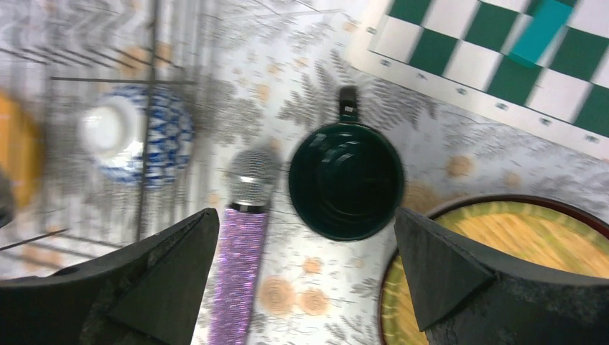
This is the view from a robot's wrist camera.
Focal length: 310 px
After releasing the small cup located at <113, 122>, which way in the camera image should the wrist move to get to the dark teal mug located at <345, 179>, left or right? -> Right.
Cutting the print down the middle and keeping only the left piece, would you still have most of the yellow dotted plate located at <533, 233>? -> No.
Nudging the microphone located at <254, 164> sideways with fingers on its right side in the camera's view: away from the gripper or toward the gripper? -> Away from the gripper.
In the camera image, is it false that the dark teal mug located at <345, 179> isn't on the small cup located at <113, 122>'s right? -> Yes.
